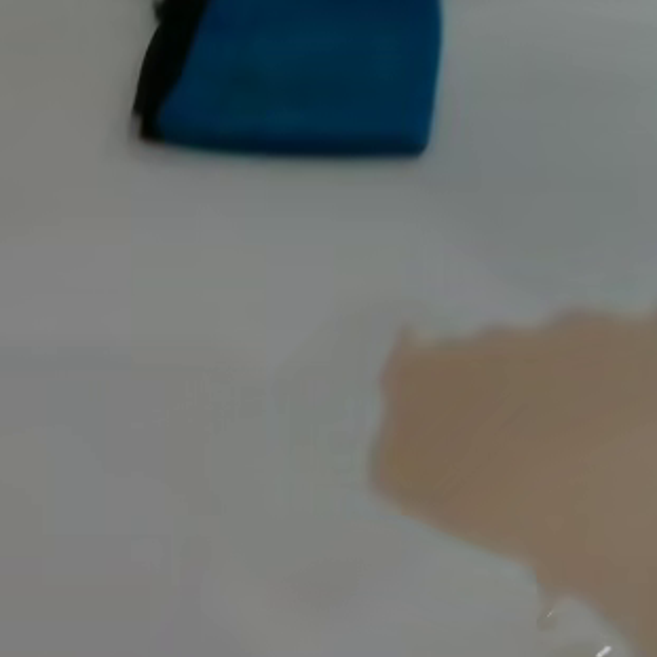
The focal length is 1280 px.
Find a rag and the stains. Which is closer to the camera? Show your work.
Rag: at (298, 62), depth ≈ 51.3 cm
Stains: at (584, 472), depth ≈ 40.7 cm
Comparison: 40.7 < 51.3
Answer: stains
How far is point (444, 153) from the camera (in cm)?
49.1
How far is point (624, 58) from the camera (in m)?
0.52
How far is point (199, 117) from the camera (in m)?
0.50
